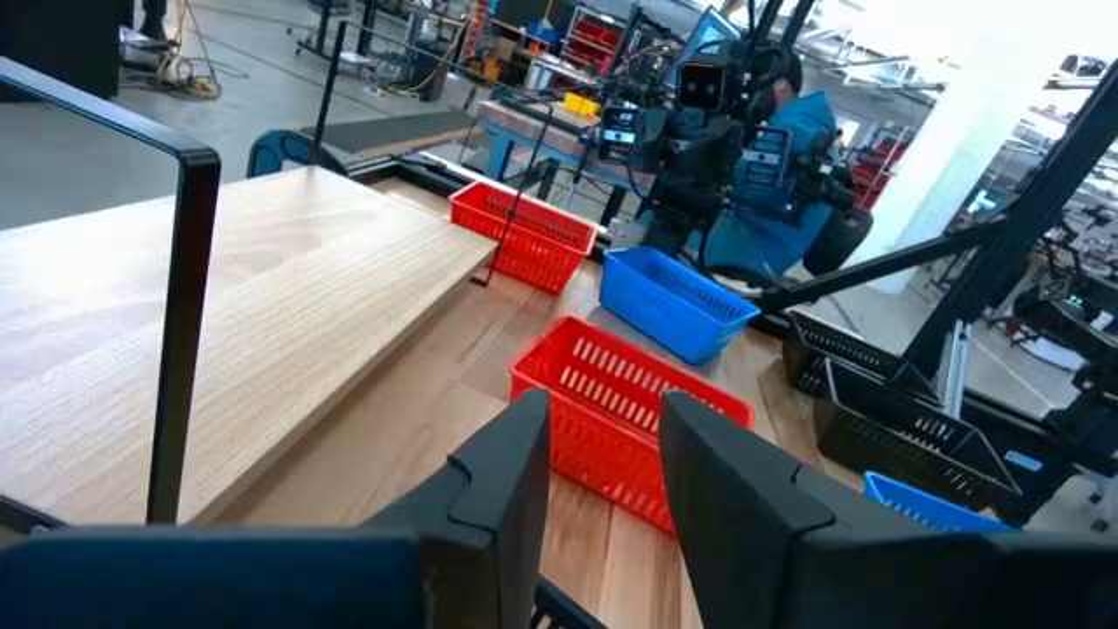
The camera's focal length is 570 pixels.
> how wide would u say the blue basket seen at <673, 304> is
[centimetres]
15.0
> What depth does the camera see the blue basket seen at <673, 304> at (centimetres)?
58.1
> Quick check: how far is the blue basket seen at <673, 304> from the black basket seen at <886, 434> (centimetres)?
22.5
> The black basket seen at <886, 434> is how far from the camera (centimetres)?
49.8
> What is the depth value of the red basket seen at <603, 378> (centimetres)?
43.4
